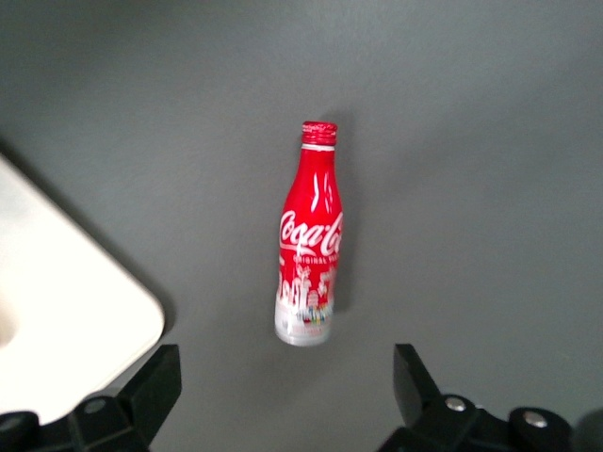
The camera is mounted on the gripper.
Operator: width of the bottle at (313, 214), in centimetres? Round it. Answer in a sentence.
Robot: The bottle at (313, 214) measures 5 cm across.
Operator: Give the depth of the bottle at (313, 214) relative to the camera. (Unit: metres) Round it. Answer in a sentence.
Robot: The bottle at (313, 214) appears at a camera distance of 0.27 m.
